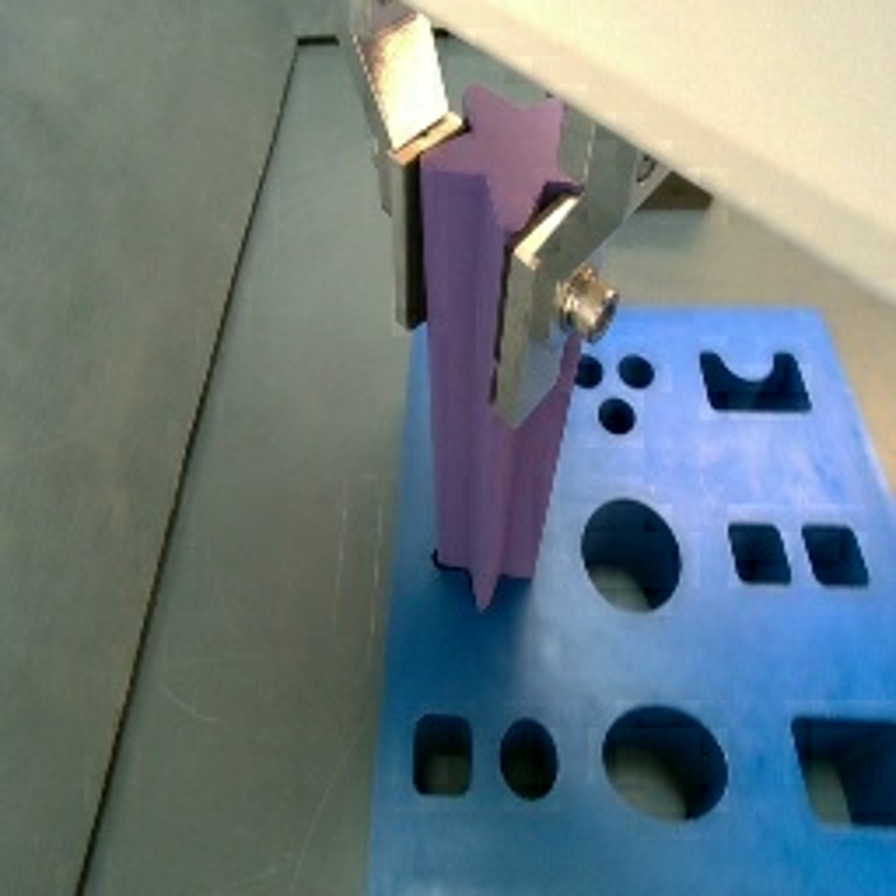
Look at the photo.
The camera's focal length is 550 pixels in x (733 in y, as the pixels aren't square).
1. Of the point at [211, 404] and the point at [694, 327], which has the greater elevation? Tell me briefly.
The one that's higher is the point at [694, 327].
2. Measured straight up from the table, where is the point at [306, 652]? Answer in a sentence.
Measured up from the table, the point at [306, 652] is at 0.0cm.
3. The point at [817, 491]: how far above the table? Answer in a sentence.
Measured up from the table, the point at [817, 491] is at 4.8cm.
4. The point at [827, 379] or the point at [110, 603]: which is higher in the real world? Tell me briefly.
The one that's higher is the point at [827, 379].
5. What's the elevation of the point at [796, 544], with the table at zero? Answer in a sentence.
Measured up from the table, the point at [796, 544] is at 4.8cm.
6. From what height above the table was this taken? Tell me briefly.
The camera is 27.2cm above the table.
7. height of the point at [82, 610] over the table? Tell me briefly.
The point at [82, 610] is 3.0cm above the table.
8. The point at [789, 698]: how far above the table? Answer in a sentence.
Relative to the table, the height of the point at [789, 698] is 4.7cm.
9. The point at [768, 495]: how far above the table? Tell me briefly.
The point at [768, 495] is 4.7cm above the table.
